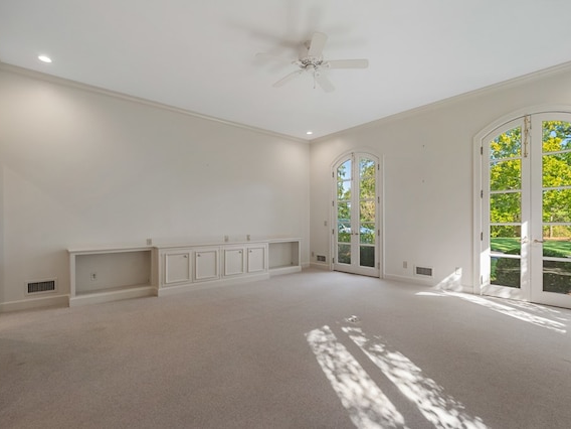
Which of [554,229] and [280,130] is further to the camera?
[280,130]

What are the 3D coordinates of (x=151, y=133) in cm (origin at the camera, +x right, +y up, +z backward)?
(-230, 139, -501)

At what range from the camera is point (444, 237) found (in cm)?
512

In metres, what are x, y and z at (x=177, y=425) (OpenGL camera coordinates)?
(-0.63, -1.24, -1.71)

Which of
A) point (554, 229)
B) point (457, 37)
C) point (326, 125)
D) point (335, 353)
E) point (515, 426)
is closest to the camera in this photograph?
point (515, 426)

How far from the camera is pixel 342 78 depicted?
4.18m

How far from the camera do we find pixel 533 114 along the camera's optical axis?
421 centimetres

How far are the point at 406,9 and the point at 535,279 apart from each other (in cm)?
396

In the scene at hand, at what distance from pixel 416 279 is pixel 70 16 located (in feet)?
20.1

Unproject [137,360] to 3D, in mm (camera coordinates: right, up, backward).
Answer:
(-1269, -1243, -2498)

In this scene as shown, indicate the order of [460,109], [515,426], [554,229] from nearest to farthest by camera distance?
[515,426] < [554,229] < [460,109]

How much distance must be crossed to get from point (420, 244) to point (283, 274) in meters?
2.81

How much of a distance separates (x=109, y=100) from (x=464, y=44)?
5.00 m

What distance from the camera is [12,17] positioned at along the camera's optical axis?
115 inches

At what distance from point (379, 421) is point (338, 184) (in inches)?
217

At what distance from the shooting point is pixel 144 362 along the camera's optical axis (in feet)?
8.08

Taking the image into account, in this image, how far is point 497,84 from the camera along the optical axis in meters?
4.41

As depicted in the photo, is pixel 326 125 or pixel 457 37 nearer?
pixel 457 37

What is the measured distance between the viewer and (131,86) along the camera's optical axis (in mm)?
4410

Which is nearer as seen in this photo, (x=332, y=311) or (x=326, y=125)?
(x=332, y=311)

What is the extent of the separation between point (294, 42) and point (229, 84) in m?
1.35

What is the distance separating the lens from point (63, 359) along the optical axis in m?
2.51

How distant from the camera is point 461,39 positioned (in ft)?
10.9
